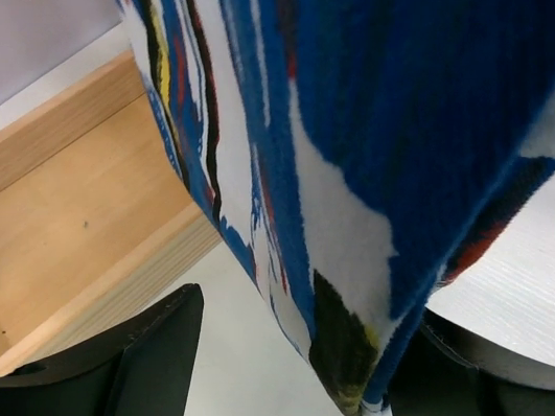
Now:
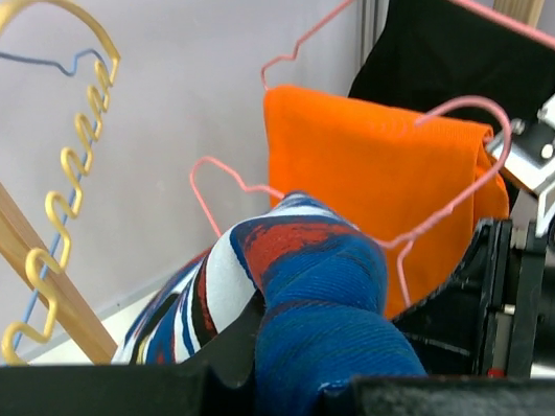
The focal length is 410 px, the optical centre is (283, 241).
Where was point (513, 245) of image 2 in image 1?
moved
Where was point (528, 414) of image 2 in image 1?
on the gripper
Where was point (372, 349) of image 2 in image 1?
on the gripper
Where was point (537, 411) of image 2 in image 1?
on the gripper
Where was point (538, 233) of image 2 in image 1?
moved
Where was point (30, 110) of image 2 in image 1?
out of view
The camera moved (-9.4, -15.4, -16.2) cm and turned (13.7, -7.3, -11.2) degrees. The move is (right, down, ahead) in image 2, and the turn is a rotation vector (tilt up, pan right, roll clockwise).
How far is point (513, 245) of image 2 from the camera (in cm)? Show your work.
Same point in image 1: it moved, so can't triangulate
Estimated depth ≈ 21.2 cm
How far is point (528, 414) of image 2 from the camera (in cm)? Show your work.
Same point in image 1: it moves with the camera, so can't triangulate
Estimated depth ≈ 3.1 cm
